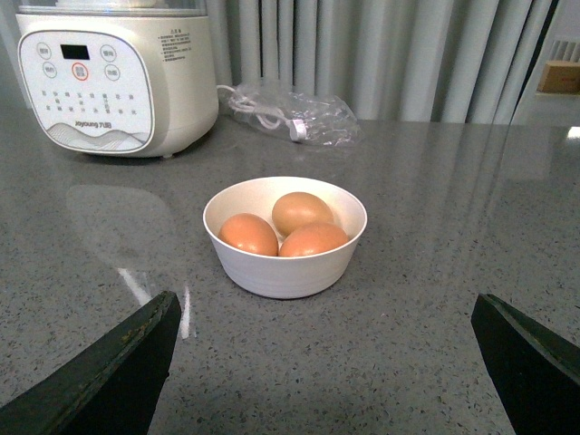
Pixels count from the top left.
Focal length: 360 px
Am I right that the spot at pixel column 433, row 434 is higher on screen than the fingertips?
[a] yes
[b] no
b
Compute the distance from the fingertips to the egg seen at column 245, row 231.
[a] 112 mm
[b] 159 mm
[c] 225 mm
b
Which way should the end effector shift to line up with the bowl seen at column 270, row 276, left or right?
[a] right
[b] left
b
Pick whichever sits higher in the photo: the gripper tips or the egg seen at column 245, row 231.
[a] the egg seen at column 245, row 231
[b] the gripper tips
a
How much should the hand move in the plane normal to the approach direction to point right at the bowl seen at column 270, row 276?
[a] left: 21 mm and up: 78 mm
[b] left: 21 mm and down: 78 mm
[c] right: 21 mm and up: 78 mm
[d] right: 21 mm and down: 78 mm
b
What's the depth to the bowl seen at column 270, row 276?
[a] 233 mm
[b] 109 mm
a
